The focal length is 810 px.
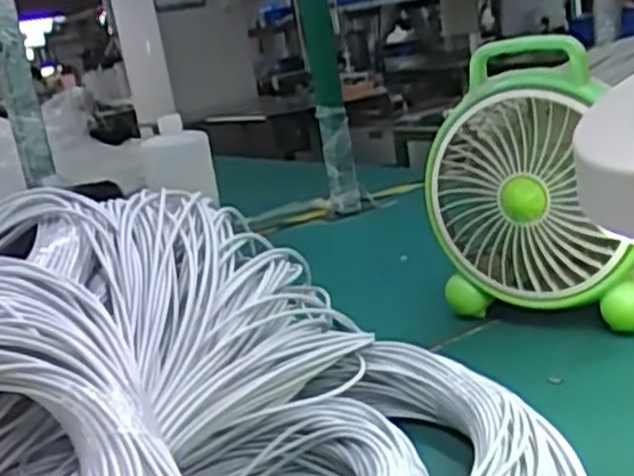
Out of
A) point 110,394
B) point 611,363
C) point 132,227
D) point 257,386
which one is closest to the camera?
point 110,394

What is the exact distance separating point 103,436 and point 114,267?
0.179 metres

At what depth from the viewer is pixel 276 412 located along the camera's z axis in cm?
53.7

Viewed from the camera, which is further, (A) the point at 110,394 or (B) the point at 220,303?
(B) the point at 220,303

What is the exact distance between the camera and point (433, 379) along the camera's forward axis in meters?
0.599

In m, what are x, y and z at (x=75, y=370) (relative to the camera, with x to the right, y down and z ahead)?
(-0.129, 0.071, 0.435)

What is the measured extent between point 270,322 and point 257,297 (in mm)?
20

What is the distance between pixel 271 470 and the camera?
54.9cm

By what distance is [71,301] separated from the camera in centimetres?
48.7

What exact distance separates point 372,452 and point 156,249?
7.94 inches

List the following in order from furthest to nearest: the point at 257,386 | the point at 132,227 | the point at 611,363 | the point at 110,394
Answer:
1. the point at 611,363
2. the point at 132,227
3. the point at 257,386
4. the point at 110,394

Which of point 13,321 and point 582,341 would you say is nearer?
point 13,321

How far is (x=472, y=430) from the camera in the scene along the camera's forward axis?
543 millimetres

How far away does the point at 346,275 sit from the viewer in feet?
3.499

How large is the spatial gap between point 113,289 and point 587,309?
412 mm

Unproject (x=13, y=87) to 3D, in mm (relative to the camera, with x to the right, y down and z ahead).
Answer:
(-344, -170, 916)

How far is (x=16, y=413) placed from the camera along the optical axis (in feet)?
1.555

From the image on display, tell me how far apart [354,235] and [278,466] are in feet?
2.197

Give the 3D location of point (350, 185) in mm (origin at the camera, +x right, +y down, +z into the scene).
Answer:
(50, -78, 1194)

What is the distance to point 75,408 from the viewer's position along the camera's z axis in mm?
421

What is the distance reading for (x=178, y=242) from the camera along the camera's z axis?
582 millimetres

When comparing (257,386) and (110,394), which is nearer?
(110,394)

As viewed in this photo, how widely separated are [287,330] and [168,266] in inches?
3.75
